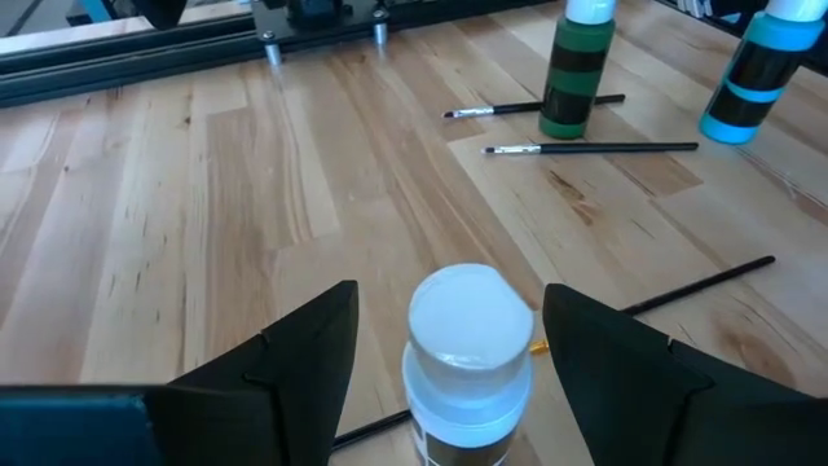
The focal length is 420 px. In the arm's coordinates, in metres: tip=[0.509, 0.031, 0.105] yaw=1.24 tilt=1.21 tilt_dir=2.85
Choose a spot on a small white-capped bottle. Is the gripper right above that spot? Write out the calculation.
Small white-capped bottle: at (468, 352)
Where the gripper would land: (455, 309)
Error right in the image ≈ 0.002 m
Error up in the image ≈ -0.021 m
Image right, in the arm's axes = (cos(yaw), sin(yaw)) = (cos(1.24), sin(1.24)) = (0.325, 0.946)
Image up, in the arm's axes = (-sin(yaw), cos(yaw)) = (-0.946, 0.325)
Move = error right × image right + error up × image up = 0.002 × (0.325, 0.946) + (-0.021) × (-0.946, 0.325) = (0.021, -0.005) m
Goal = tip + move = (0.509, 0.031) + (0.021, -0.005) = (0.530, 0.026) m
Distance to move = √(0.021² + (-0.005)²) = 0.022 m
Lined up (within 0.02 m)? 0.022 ≥ 0.02, so no
